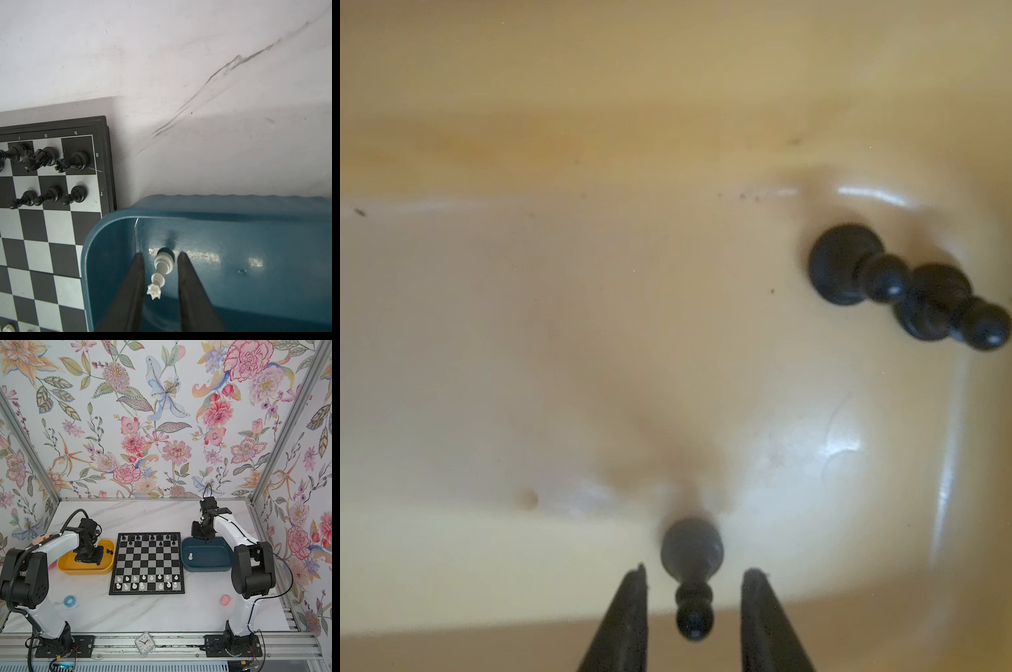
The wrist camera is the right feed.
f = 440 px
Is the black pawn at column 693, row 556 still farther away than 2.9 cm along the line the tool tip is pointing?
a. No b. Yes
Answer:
a
